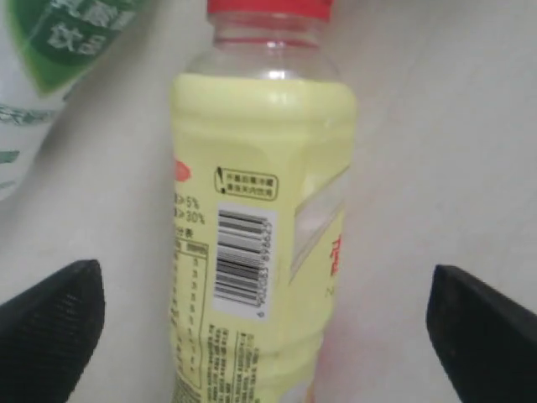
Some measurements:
Holding the gripper in place, does the red label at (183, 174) have to shift left to align with it horizontally?
[A] Yes
[B] No
[B]
vertically in the picture, does the yellow bottle go down or up to reach the red label?
[A] up
[B] down
[B]
